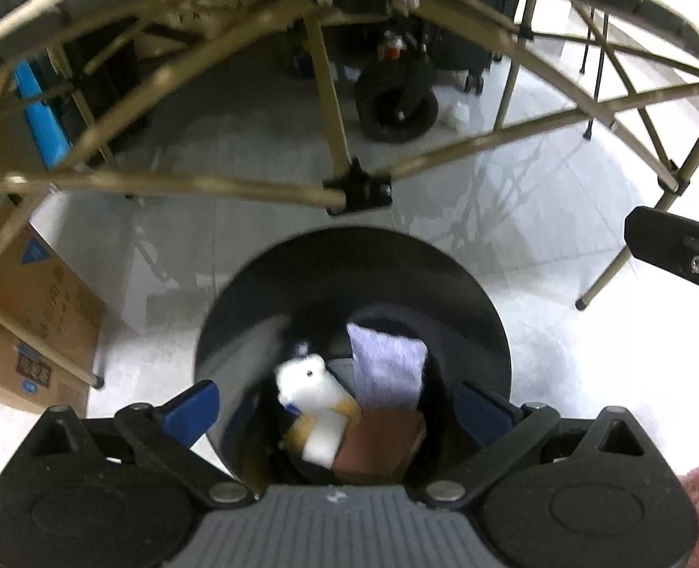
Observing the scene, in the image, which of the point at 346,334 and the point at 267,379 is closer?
the point at 267,379

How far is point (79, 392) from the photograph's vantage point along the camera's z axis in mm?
455

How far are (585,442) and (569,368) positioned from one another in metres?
0.55

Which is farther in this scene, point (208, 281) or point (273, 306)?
point (208, 281)

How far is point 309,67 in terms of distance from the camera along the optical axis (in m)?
0.94

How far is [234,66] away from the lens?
1.00m

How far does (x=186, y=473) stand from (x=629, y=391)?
0.69 m

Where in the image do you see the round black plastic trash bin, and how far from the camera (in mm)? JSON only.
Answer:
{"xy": [290, 278], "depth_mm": 331}

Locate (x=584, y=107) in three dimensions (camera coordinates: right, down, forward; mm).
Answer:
(171, -129, 206)

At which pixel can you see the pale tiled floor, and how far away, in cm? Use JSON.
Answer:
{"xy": [514, 199], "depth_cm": 70.4}

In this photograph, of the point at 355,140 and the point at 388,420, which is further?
the point at 355,140

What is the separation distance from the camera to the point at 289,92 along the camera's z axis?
35.34 inches

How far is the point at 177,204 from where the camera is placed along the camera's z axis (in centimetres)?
69.1

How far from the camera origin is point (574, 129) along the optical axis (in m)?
0.87

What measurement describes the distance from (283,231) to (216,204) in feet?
0.53

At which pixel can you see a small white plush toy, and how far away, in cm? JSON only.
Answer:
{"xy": [302, 380], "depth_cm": 39.9}

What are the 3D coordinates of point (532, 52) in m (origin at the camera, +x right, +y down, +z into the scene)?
(0.110, -0.138, 0.170)

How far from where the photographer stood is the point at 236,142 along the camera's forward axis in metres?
0.79

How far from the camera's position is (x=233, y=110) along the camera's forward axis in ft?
2.82

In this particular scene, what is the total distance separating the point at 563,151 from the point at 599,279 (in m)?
0.47

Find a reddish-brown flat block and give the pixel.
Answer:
[381, 445]
